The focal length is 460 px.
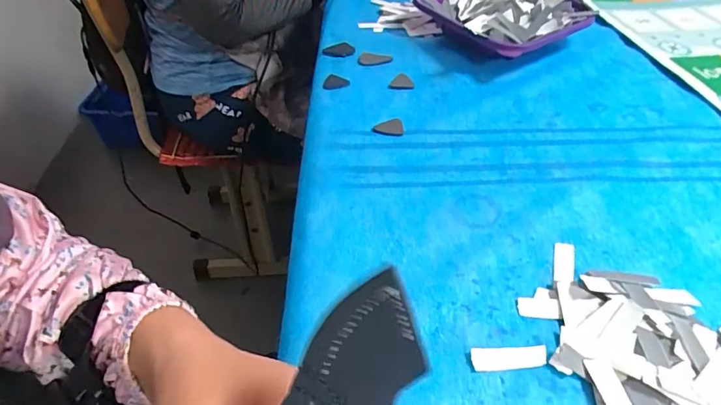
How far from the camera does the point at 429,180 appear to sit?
388 mm

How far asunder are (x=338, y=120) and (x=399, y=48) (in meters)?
0.126

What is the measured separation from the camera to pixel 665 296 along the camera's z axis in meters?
0.301

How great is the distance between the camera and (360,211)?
0.363 meters

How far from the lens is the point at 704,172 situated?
38.3cm

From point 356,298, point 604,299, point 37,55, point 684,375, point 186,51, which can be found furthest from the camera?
point 37,55

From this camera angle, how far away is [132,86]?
734 mm

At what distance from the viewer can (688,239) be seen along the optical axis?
0.340 m

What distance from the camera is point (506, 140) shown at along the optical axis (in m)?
0.419

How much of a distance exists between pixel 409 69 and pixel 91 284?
1.144 feet

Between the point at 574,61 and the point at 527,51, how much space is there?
0.063 meters

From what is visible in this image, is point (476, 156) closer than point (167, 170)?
Yes

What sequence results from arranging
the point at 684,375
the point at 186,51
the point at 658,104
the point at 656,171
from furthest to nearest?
the point at 186,51, the point at 658,104, the point at 656,171, the point at 684,375

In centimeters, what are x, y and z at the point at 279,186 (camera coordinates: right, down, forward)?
(-22.2, -4.4, 126.6)

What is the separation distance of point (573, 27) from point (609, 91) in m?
0.077

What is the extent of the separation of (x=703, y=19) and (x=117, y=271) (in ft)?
2.087

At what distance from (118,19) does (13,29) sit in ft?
2.078

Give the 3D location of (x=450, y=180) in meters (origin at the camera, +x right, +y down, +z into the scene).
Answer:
(0.076, -0.019, 0.388)

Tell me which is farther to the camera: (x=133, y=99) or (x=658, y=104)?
(x=133, y=99)

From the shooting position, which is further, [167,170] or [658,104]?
[167,170]

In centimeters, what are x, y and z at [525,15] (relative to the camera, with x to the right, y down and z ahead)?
(15.9, -18.0, 44.3)

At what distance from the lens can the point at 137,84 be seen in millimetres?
738

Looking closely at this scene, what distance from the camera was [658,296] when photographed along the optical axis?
0.301 meters
